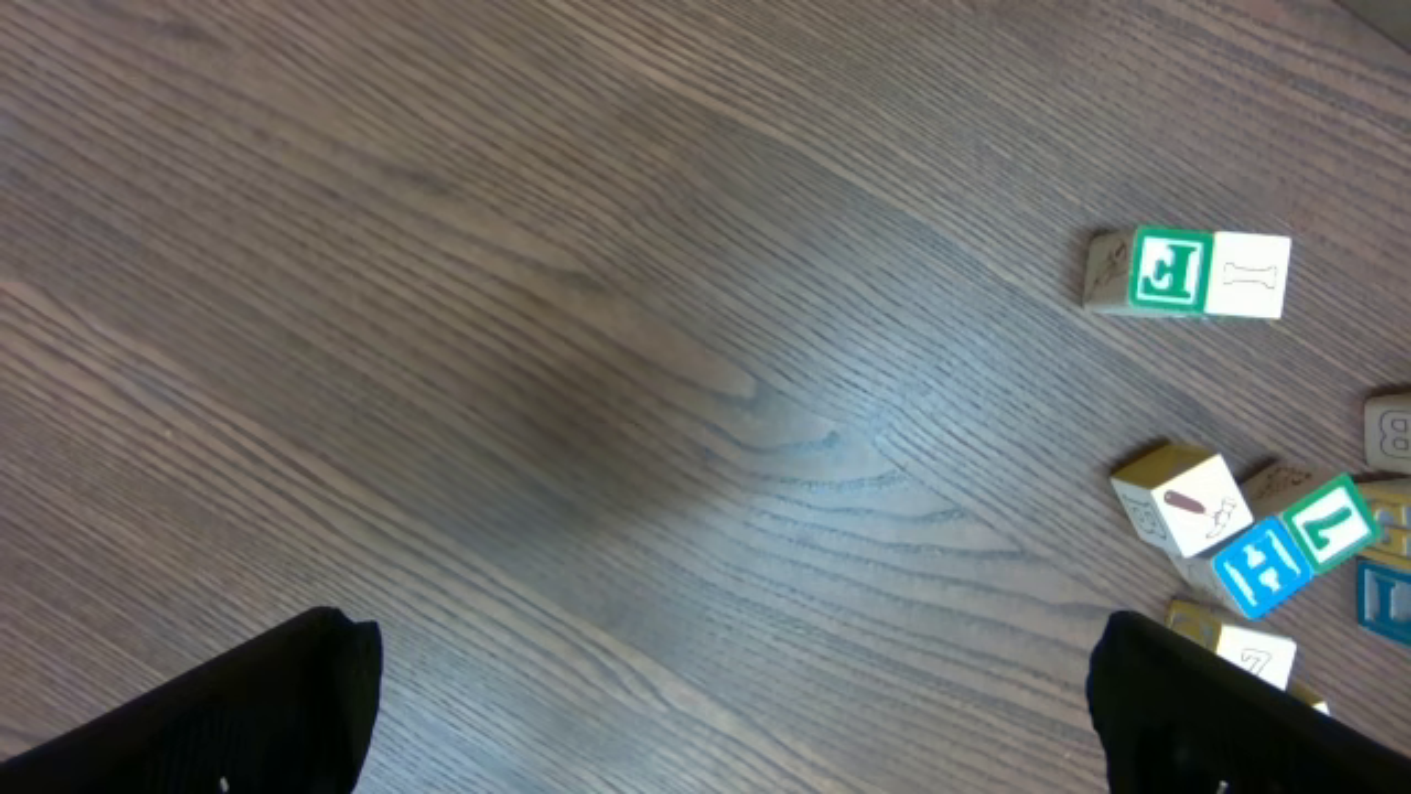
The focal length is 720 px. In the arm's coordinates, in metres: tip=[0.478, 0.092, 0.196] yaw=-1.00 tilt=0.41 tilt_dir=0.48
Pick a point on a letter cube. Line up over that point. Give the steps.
Letter cube: pixel (1162, 272)
Spot straight below the gripper: (687, 459)
Offset right in the picture ≈ 0.175 m
Offset up in the picture ≈ 0.076 m
Picture right, in the arm's axes = (cos(yaw), sin(yaw)) = (cos(-1.00), sin(-1.00)) = (0.540, -0.841)
Picture up, in the arm's axes = (-sin(yaw), cos(yaw)) = (0.841, 0.540)
Move = offset right × picture right + offset up × picture up = 0.175 × (0.540, -0.841) + 0.076 × (0.841, 0.540) = (0.158, -0.106) m
New position = tip + move = (0.478, 0.092) + (0.158, -0.106) = (0.636, -0.014) m
Length of the move = √(0.158² + (-0.106)²) = 0.190 m
Lined up before the move (within 0.02 m)? 0.190 ≥ 0.02, so no
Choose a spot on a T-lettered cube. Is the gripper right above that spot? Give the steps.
T-lettered cube: pixel (1178, 488)
Spot straight below the gripper: (687, 459)
Offset right in the picture ≈ 0.187 m
Offset up in the picture ≈ -0.006 m
Picture right, in the arm's axes = (cos(yaw), sin(yaw)) = (cos(-1.00), sin(-1.00)) = (0.540, -0.841)
Picture up, in the arm's axes = (-sin(yaw), cos(yaw)) = (0.841, 0.540)
Move = offset right × picture right + offset up × picture up = 0.187 × (0.540, -0.841) + (-0.006) × (0.841, 0.540) = (0.096, -0.161) m
New position = tip + move = (0.478, 0.092) + (0.096, -0.161) = (0.574, -0.069) m
Length of the move = √(0.096² + (-0.161)²) = 0.187 m
Lined up (within 0.02 m)? 0.187 ≥ 0.02, so no
